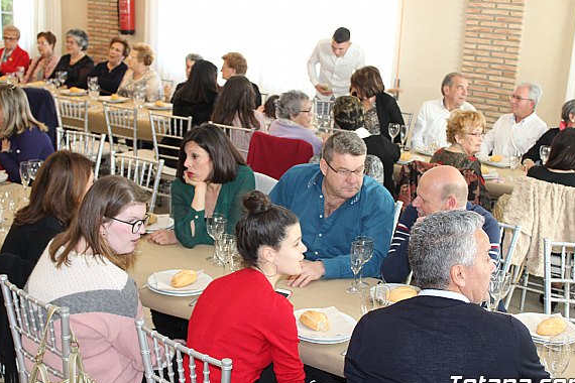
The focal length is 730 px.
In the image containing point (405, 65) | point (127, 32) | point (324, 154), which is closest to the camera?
point (324, 154)

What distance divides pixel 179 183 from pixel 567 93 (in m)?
5.12

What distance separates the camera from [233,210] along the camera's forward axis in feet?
11.9

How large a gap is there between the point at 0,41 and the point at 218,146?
1050 cm

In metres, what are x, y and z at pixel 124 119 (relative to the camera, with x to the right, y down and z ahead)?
(-1.48, -0.65, 6.60)

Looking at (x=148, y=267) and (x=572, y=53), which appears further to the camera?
(x=572, y=53)

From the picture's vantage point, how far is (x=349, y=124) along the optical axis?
4.91 metres

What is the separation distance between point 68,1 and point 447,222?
36.4ft

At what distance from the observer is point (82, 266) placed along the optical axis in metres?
2.42

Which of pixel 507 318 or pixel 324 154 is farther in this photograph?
pixel 324 154

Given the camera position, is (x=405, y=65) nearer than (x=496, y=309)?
No

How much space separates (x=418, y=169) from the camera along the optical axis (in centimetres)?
449

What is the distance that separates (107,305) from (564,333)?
1590mm

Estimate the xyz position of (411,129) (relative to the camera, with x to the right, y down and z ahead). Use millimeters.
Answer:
(1497, -752, 8852)

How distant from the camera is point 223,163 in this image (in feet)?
11.8

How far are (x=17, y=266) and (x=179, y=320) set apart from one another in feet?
3.46

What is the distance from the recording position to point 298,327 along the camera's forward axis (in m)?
2.58

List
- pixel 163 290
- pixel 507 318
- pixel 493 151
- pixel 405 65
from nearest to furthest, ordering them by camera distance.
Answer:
pixel 507 318 < pixel 163 290 < pixel 493 151 < pixel 405 65

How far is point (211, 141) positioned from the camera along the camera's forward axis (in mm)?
3556

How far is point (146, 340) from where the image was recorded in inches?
81.7

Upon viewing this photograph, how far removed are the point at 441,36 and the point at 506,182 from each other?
3.52 m

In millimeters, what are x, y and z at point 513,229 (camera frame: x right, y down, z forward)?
(1035, 173, 3346)

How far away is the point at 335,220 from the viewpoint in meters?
3.47
